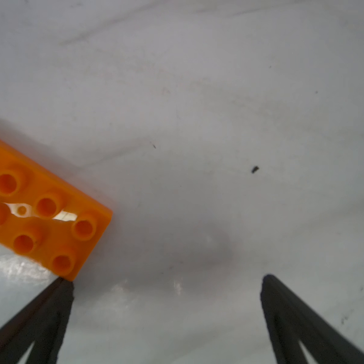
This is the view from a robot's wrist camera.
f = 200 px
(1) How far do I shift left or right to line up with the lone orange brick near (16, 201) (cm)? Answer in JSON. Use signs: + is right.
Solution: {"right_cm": -5.9}
